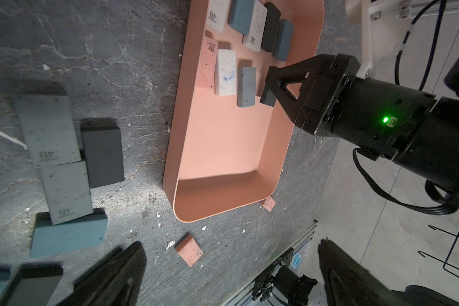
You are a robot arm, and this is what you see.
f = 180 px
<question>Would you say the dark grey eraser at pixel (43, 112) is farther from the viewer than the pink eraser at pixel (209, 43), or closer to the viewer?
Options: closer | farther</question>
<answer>closer</answer>
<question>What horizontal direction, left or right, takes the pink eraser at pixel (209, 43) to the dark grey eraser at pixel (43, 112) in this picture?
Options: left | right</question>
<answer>left</answer>
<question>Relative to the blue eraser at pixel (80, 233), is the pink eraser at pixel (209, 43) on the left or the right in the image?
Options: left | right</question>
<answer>right</answer>
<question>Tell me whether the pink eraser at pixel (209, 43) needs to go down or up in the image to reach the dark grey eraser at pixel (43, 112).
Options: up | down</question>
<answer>down</answer>
